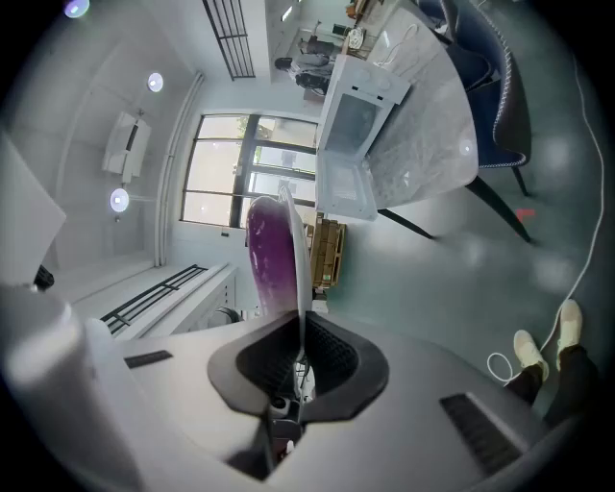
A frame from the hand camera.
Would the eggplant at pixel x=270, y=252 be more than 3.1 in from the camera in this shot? yes
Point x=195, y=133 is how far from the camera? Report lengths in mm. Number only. 2997
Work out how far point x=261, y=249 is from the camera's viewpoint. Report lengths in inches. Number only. 4.4
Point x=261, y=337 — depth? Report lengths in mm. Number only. 68
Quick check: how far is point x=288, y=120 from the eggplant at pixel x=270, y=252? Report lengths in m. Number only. 4.814
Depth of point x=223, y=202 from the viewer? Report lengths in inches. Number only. 138.7
